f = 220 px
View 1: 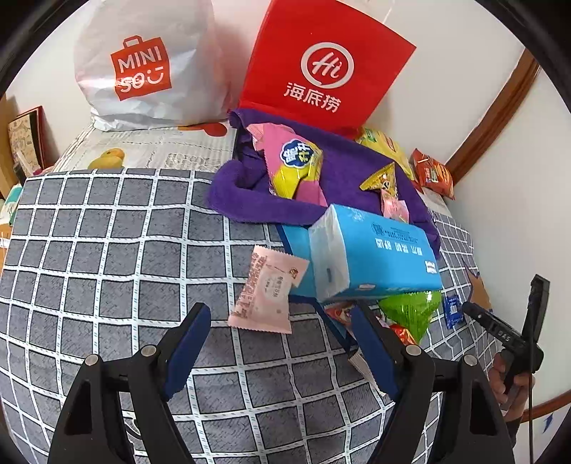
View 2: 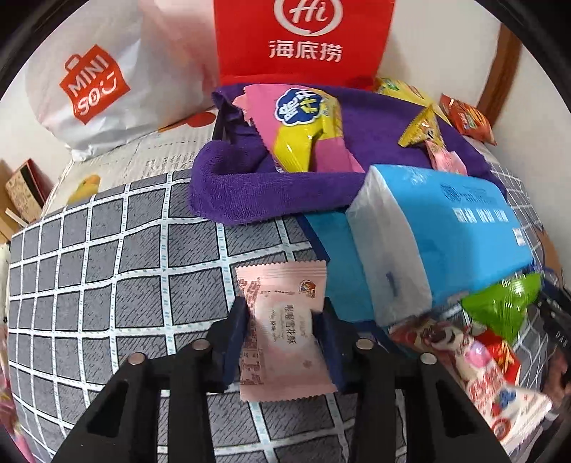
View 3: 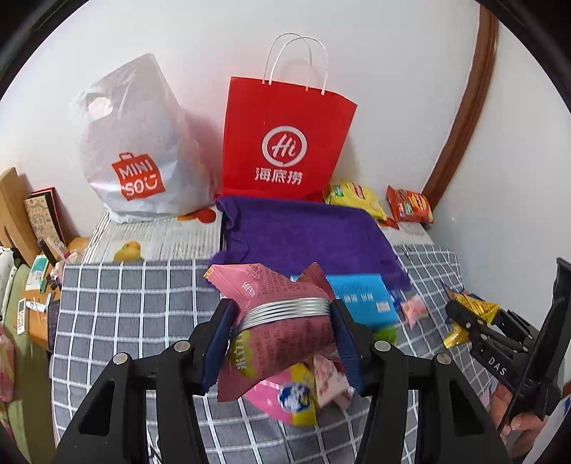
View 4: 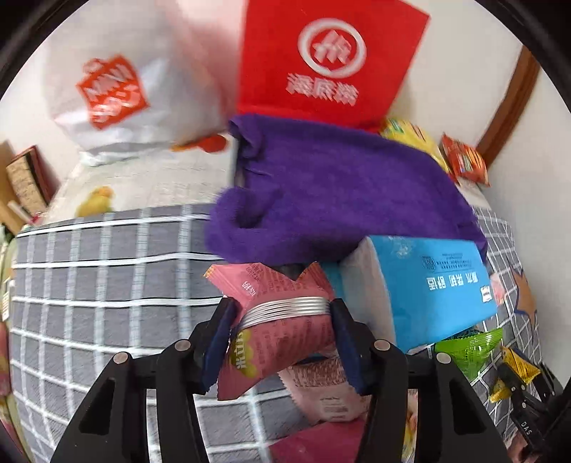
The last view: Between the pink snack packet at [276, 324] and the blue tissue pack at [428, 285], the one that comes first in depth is the pink snack packet.
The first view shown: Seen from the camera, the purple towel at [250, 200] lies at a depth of 205 millimeters.
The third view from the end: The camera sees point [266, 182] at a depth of 127 millimeters.
